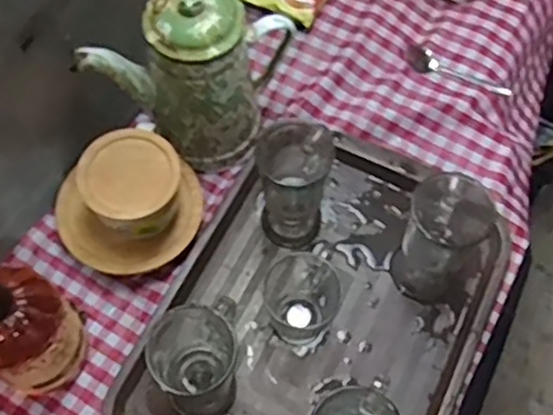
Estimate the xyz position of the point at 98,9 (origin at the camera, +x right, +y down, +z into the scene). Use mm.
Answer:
(-173, -192, 644)

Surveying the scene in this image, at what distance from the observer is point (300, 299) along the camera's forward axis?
69.6 cm

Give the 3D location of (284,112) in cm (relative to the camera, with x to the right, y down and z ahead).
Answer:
(0.9, -11.3, 80.0)

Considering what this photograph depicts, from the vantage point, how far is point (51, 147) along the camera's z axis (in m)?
0.68

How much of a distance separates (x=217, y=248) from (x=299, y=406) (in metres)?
0.19

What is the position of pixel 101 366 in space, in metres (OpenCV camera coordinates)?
(-0.178, 0.162, 0.674)

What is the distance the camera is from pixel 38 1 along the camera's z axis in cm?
55.9

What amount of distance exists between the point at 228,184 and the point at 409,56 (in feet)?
0.86

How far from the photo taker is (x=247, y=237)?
0.74m

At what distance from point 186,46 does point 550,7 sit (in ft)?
1.70

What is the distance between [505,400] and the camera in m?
1.31

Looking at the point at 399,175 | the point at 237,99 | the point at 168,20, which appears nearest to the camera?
the point at 168,20

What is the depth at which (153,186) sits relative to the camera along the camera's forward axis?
64.6 cm

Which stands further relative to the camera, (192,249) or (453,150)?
(453,150)

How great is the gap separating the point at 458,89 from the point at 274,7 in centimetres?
23.5

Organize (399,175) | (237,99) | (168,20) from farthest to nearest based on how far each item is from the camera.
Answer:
(399,175), (237,99), (168,20)

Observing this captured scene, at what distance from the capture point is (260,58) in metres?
0.82

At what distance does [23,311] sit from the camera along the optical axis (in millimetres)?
547

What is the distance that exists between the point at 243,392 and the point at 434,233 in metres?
0.25

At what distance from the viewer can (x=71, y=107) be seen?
0.67m

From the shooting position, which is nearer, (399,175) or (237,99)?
(237,99)

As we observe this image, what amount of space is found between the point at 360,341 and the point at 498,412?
2.431 feet
